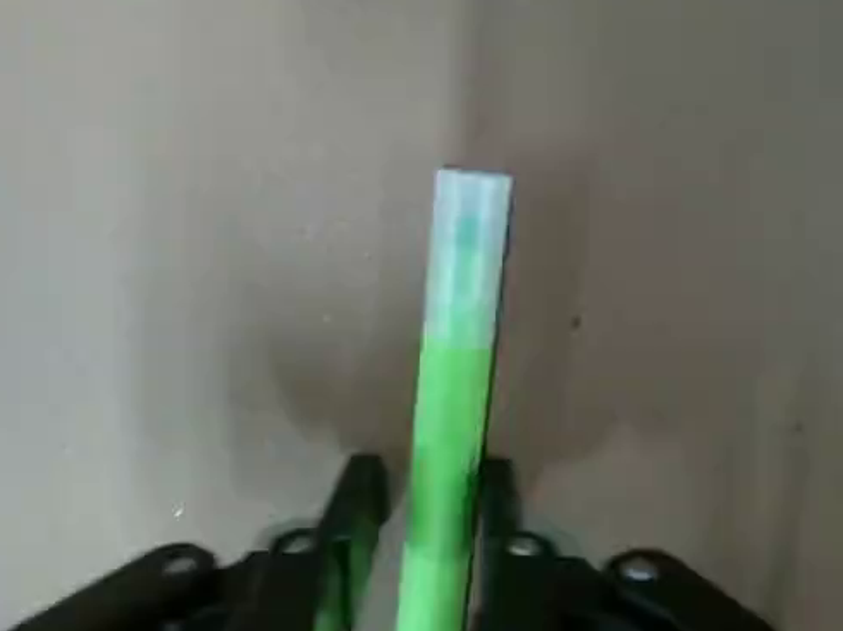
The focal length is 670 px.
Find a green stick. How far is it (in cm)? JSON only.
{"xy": [470, 198], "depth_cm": 13.0}
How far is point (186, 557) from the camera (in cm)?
10.4
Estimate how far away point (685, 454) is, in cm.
14.8
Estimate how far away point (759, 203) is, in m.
0.136
